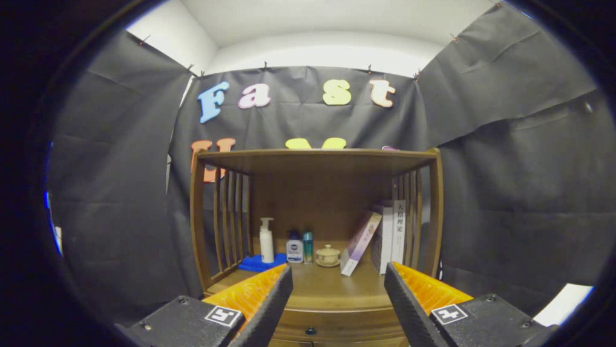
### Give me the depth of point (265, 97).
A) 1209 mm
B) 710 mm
A)

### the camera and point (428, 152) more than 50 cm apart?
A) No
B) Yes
A)

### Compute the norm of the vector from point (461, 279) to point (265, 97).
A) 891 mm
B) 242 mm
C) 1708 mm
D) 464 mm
C)

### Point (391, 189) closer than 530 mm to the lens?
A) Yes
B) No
B)

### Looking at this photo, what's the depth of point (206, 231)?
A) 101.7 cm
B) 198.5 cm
A)

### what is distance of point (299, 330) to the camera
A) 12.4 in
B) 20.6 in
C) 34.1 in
A)

